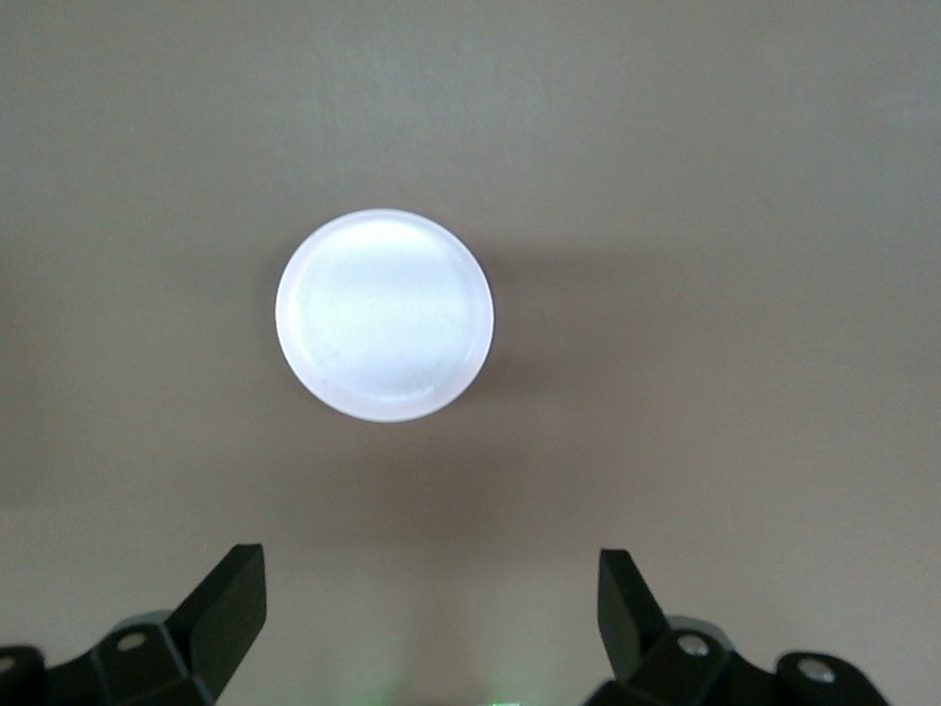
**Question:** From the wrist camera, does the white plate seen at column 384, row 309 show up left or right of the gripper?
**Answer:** left

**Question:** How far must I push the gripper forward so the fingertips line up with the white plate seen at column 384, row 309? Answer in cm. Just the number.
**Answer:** 34.7

